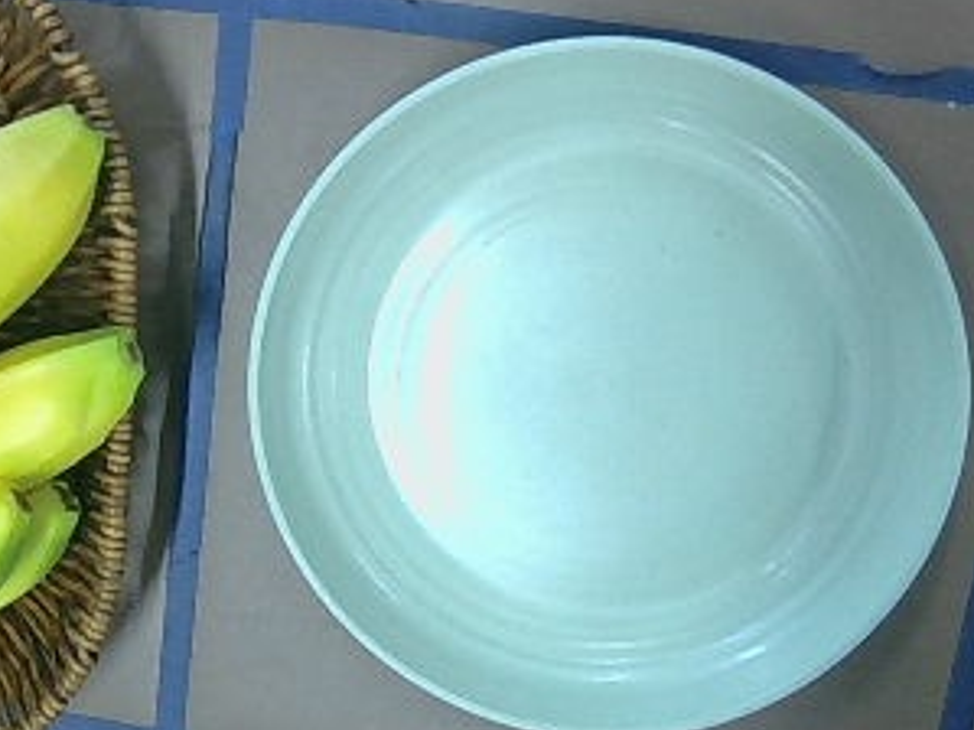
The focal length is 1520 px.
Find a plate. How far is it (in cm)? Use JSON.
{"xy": [614, 373], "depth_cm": 43.4}
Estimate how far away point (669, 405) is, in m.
0.433
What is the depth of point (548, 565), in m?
0.448
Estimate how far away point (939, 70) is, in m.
0.409
